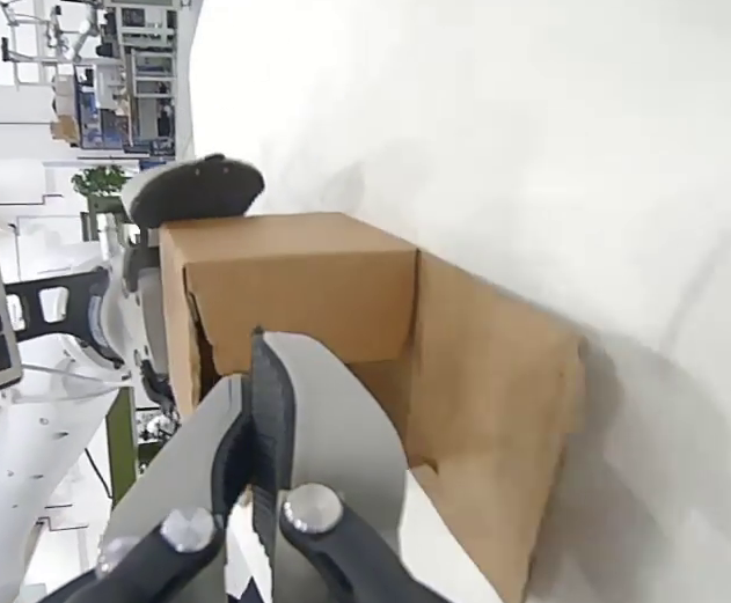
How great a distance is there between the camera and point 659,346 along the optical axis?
11.0 centimetres

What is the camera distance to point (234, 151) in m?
0.469

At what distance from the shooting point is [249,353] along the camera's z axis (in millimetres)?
179

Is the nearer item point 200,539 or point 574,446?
point 200,539

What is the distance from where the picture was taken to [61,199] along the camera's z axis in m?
6.215

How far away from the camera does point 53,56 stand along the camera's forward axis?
16.582 feet

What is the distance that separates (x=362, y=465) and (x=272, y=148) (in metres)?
0.309

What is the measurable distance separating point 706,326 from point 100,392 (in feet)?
1.265

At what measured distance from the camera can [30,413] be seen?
1.184 feet

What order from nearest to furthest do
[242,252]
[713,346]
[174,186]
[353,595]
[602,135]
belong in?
[353,595]
[713,346]
[602,135]
[242,252]
[174,186]

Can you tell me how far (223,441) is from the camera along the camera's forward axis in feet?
0.323

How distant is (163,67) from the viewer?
4884 millimetres

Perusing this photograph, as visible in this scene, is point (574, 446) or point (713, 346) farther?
point (574, 446)

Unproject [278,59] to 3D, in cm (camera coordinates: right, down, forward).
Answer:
(-5.4, -14.5, 34.4)

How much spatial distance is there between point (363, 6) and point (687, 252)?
6.98 inches

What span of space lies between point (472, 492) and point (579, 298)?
6.6 cm

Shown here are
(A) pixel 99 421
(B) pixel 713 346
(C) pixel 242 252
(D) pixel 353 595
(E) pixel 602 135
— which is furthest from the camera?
(A) pixel 99 421

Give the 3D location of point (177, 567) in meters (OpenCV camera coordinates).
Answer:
(-0.027, 0.039, 0.073)

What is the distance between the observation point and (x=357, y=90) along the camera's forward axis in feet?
0.790

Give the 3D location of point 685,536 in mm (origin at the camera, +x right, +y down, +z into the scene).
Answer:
(58, 43, 103)

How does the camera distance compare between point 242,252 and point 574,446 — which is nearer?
point 574,446

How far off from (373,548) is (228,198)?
0.198 meters
